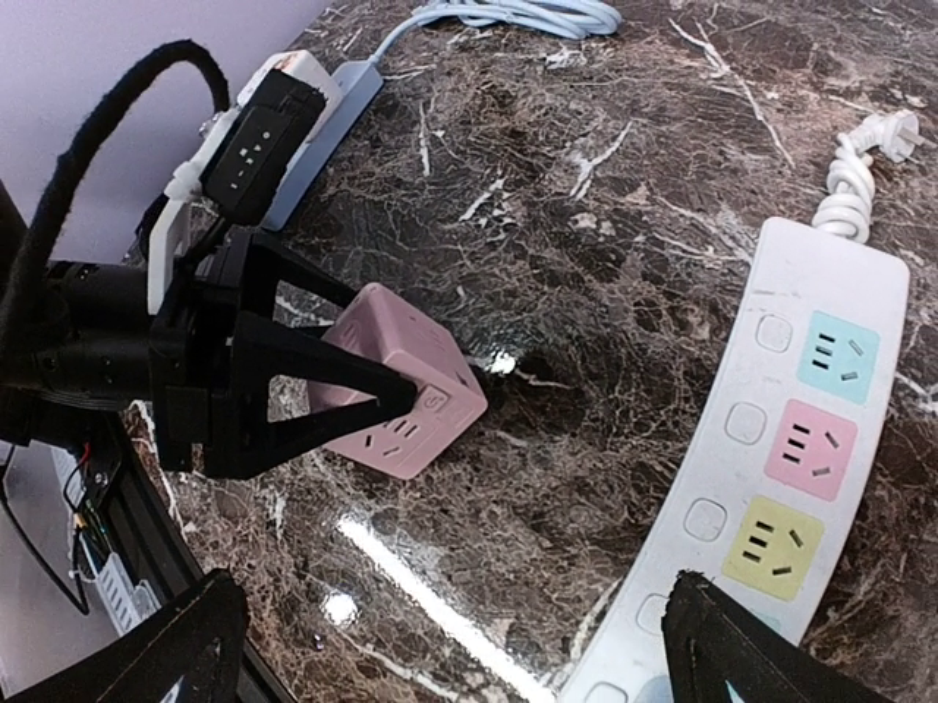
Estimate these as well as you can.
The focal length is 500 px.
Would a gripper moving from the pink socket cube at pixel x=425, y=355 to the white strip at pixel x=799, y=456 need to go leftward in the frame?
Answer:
no
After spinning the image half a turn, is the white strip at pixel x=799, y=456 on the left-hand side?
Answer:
yes
